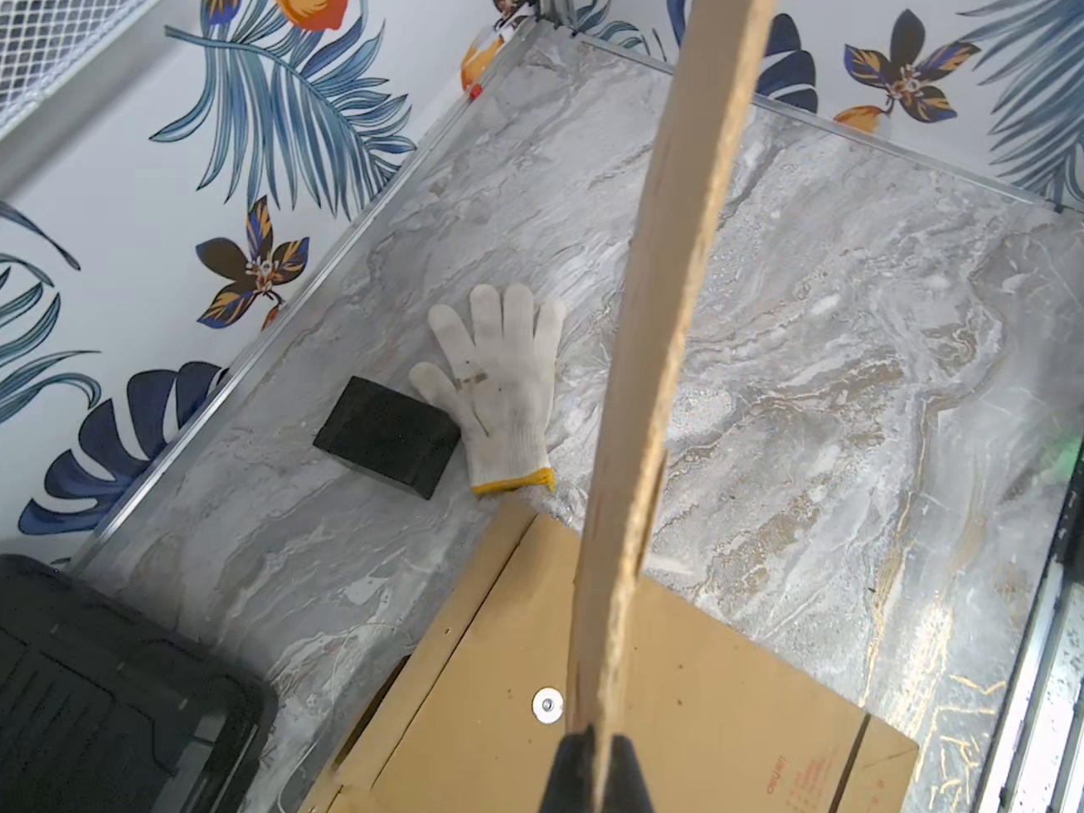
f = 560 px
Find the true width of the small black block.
72 mm

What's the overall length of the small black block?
112 mm

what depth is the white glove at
536 mm

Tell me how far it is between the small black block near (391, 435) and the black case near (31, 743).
306 mm

